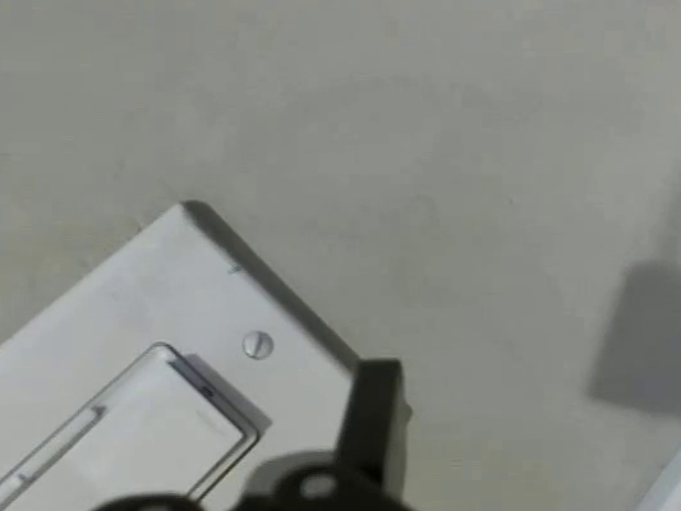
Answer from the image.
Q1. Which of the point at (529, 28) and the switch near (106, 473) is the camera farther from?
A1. The point at (529, 28)

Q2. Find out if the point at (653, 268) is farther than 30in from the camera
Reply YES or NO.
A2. NO

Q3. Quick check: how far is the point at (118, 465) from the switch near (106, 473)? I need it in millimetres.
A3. 3mm

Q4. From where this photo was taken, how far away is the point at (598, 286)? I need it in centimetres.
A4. 27.6cm

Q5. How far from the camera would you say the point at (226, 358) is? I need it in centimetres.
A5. 23.5cm

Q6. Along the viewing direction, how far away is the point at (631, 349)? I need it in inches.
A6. 10.7in

